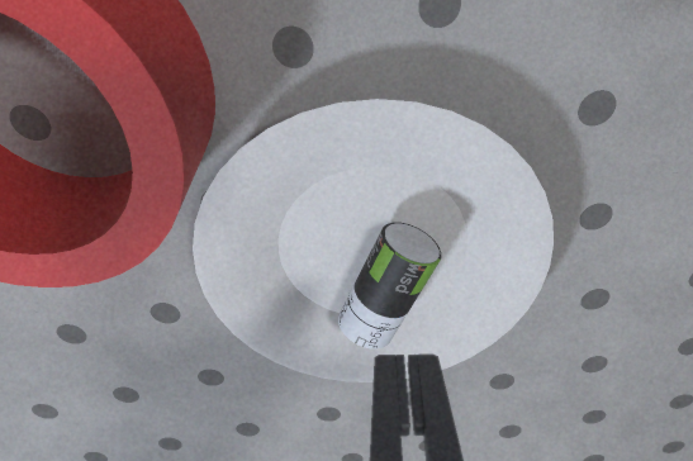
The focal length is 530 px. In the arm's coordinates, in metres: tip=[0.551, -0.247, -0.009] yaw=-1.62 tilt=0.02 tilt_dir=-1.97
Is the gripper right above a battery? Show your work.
Battery: at (388, 284)
Going straight down, the gripper lands at: (385, 185)
Offset right in the picture: about -0.001 m
Offset up in the picture: about -0.029 m
Picture right, in the arm's axes = (cos(yaw), sin(yaw)) = (cos(-1.62), sin(-1.62)) = (-0.049, -0.999)
Picture up, in the arm's axes = (-sin(yaw), cos(yaw)) = (0.999, -0.049)
Move = offset right * picture right + offset up * picture up = -0.001 * (-0.049, -0.999) + (-0.029) * (0.999, -0.049) = (-0.029, 0.002) m
New position = tip + move = (0.551, -0.247) + (-0.029, 0.002) = (0.522, -0.245) m
Distance to move = sqrt((-0.029)^2 + 0.002^2) = 0.029 m
Lined up (within 0.02 m)? 0.029 >= 0.02, so no
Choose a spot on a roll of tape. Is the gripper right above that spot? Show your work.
Roll of tape: at (146, 93)
Going straight down, the gripper lands at: (385, 185)
Offset right in the picture: about -0.065 m
Offset up in the picture: about 0.056 m
Picture right, in the arm's axes = (cos(yaw), sin(yaw)) = (cos(-1.62), sin(-1.62)) = (-0.049, -0.999)
Picture up, in the arm's axes = (-sin(yaw), cos(yaw)) = (0.999, -0.049)
Move = offset right * picture right + offset up * picture up = -0.065 * (-0.049, -0.999) + 0.056 * (0.999, -0.049) = (0.059, 0.062) m
New position = tip + move = (0.551, -0.247) + (0.059, 0.062) = (0.610, -0.185) m
Distance to move = sqrt(0.059^2 + 0.062^2) = 0.086 m
Lined up (within 0.02 m)? 0.086 >= 0.02, so no
